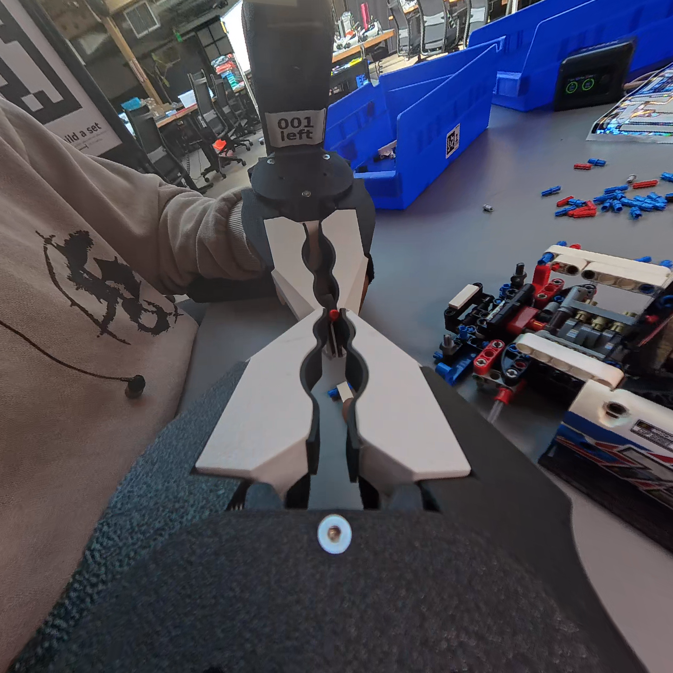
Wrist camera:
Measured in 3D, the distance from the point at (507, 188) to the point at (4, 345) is 47 cm.
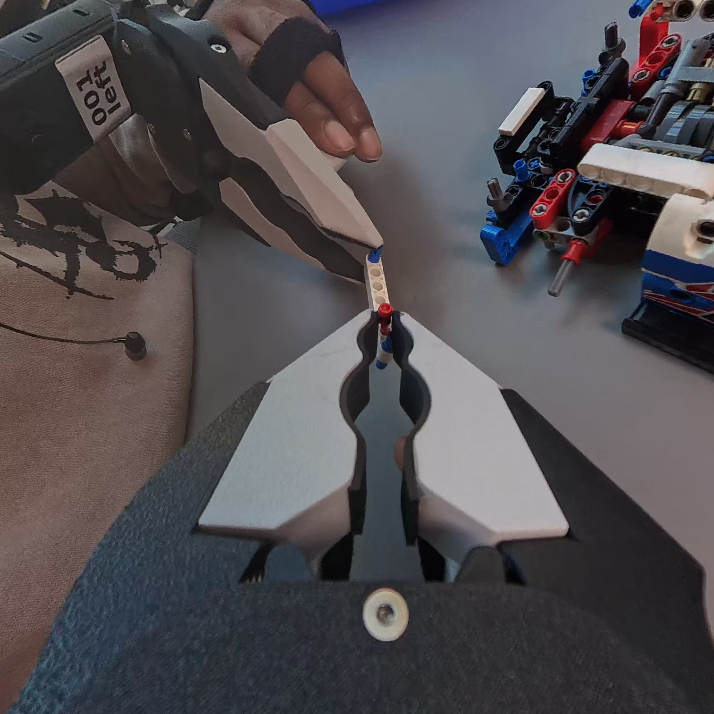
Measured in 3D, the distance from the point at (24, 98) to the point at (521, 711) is 25 cm.
